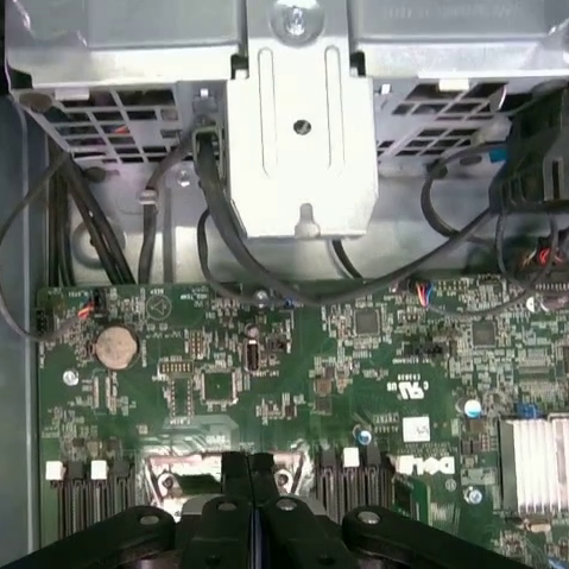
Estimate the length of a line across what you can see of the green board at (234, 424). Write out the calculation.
Physical size ≈ 22.7 cm
Edge pixels: (40, 421), (509, 429)
Size in the image = sqrt((509 - 40)^2 + (429 - 421)^2) = 469 px
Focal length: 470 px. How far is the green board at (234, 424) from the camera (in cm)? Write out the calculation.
Depth = focal length * physical size / size in the image = 470 * 22.7 / 469 = 22.7 cm
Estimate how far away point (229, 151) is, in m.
0.152
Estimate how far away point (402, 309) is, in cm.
23.2
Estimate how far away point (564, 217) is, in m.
0.222
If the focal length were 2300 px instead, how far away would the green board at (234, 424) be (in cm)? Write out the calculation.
Depth = focal length * physical size / size in the image = 2300 * 22.7 / 469 = 111.3 cm
